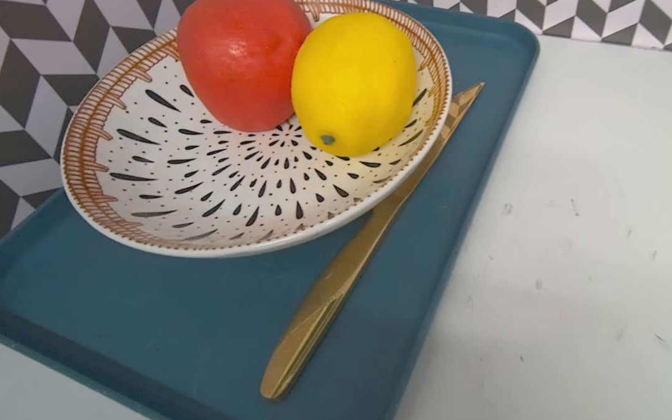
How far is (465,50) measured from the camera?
33.9 centimetres

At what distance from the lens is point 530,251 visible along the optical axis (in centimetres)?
20.9

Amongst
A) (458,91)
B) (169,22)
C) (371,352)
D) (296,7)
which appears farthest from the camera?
(169,22)

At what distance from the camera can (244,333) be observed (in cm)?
21.8

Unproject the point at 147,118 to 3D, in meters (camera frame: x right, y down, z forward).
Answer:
(-0.116, -0.056, 0.292)

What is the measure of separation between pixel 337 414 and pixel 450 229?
0.332 feet

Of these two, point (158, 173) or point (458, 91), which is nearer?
point (158, 173)

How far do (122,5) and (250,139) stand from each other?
13.8 centimetres

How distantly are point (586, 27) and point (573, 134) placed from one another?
13.2cm

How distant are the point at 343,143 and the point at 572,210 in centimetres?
13.4

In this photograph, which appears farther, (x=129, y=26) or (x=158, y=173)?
(x=129, y=26)

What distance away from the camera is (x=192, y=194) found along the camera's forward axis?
26.6 cm

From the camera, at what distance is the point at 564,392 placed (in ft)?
0.553

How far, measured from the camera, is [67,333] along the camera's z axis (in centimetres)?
24.2

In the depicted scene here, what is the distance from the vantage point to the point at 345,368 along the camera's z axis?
7.75 inches

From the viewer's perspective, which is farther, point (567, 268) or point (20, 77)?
point (20, 77)

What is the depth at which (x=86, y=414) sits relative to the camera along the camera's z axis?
0.719 ft

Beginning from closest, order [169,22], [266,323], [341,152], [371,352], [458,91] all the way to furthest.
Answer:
[371,352] → [266,323] → [341,152] → [458,91] → [169,22]

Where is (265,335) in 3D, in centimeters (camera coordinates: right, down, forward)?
(-3.1, 5.6, 21.6)

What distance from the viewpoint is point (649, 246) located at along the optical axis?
196 millimetres

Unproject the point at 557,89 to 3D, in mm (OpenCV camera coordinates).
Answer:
(170, -86, 292)

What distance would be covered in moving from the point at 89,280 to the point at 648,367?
0.285m

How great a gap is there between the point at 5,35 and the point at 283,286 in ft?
0.686
